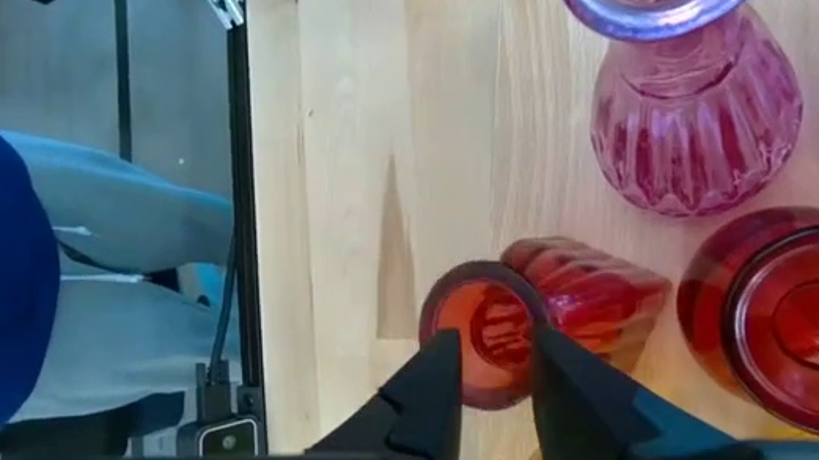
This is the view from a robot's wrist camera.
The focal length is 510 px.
Q: Is the small red vase at pixel (539,311) sitting left or right of the fingertips?
A: right
Q: Is the pointing axis of your fingers within 4 centimetres of the larger red vase at pixel (818,322)?
A: no
Q: Approach-axis distance from fingertips to the small red vase at pixel (539,311), please. Report lengths in cm.
A: 1.1 centimetres
Q: How big a vertical shift, in the end effector's frame, aims the gripper at the small red vase at pixel (539,311) in cm?
A: 0.3 centimetres up
